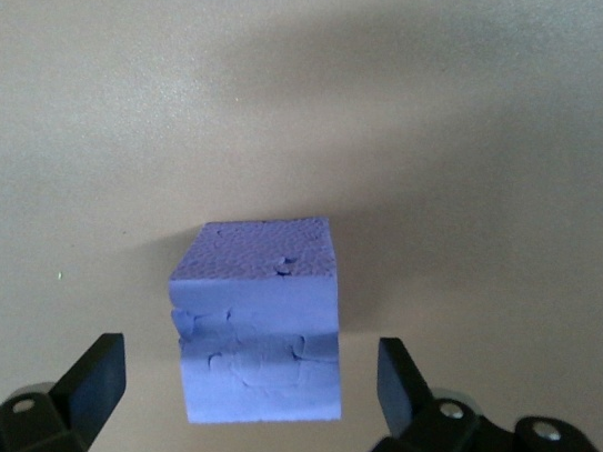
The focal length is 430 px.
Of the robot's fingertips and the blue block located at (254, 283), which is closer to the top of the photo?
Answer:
the blue block located at (254, 283)
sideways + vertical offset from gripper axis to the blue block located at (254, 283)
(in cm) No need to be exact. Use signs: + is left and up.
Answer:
(0, 3)
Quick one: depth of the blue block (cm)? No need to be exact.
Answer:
15
